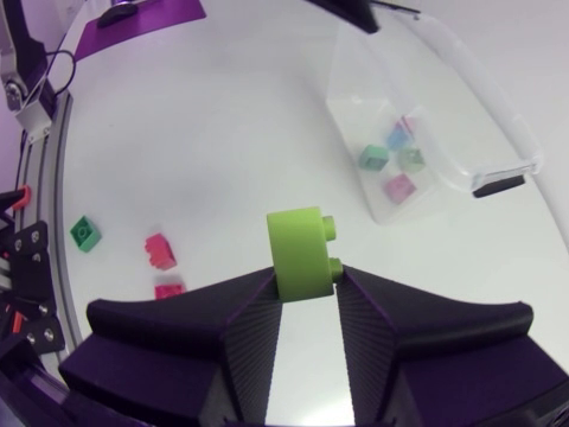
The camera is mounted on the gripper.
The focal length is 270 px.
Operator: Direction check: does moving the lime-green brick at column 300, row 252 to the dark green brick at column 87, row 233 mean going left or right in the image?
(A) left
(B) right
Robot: A
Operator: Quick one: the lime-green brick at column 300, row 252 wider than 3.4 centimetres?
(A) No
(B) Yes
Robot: A
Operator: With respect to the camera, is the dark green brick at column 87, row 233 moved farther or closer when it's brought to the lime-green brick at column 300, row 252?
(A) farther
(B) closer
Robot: B
